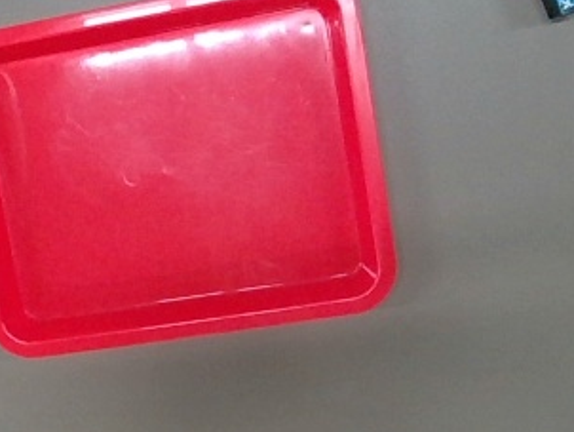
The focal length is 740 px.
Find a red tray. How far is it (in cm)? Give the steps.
Position in the image: (170, 166)
Edge pixels: (139, 2), (199, 333)
Span in the image = √((199 − 139)² + (333 − 2)²) = 336 px
Physical span ≈ 26.1 cm
Distance = focal length × physical span / span in the image = 740 × 26.1 / 336 = 57.5 cm
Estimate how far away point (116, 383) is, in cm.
62.5
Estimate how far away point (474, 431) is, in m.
0.598
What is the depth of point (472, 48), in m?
0.564
